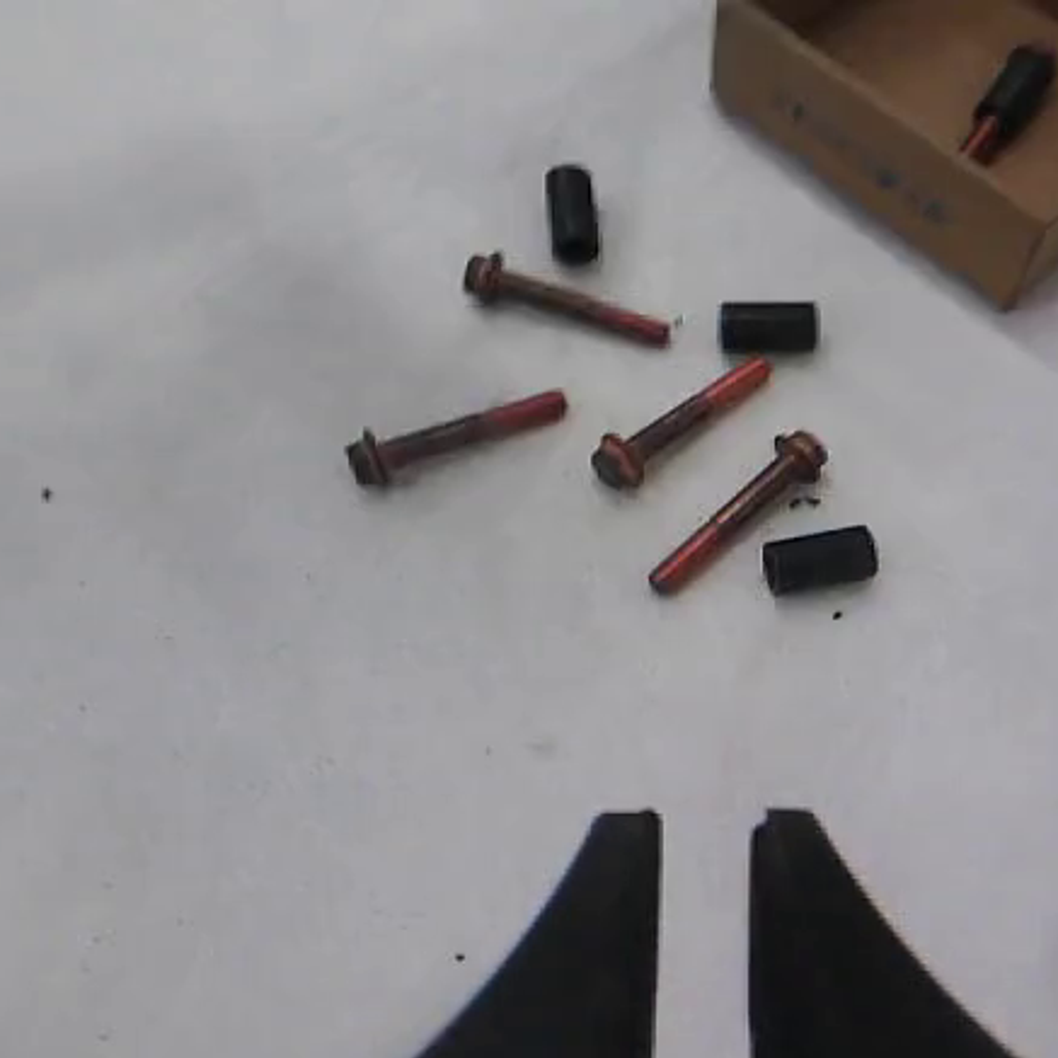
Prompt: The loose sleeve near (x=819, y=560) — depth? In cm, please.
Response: Around 38 centimeters

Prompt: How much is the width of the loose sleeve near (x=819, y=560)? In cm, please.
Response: Around 2 centimeters

